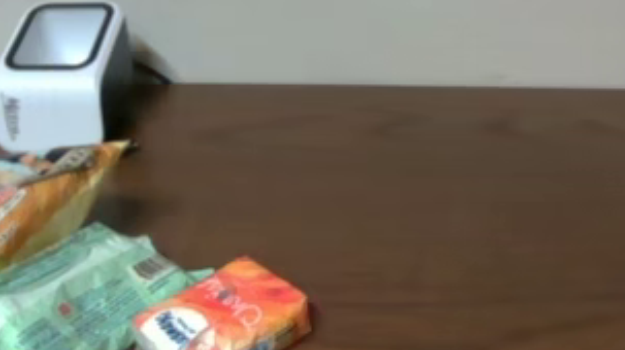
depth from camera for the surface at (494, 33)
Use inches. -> 23.0 in
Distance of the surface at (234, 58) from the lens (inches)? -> 24.2 in
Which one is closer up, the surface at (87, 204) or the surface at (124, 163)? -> the surface at (87, 204)
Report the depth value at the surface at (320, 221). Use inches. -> 16.7 in
